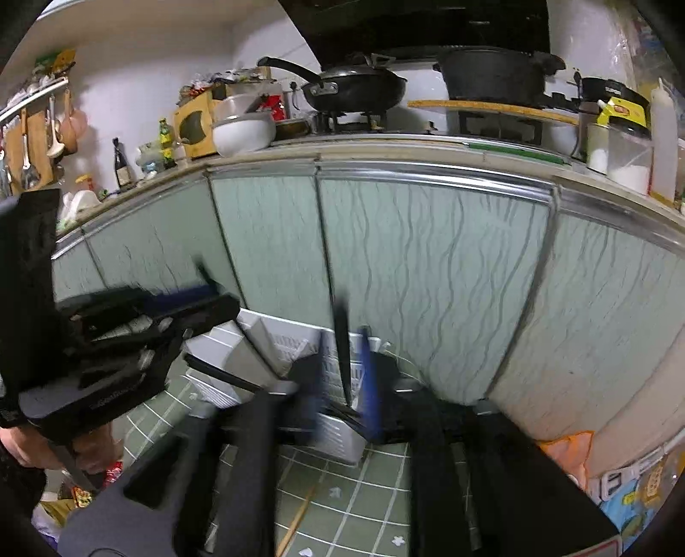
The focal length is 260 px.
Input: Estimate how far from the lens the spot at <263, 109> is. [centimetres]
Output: about 59.9 centimetres
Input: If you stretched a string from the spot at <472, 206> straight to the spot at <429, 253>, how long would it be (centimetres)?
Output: about 12.5 centimetres
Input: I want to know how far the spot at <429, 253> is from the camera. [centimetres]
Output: about 46.7 centimetres
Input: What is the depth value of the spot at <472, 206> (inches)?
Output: about 14.8 inches
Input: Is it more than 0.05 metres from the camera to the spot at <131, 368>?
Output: yes
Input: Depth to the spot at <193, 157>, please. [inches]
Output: about 38.1 inches
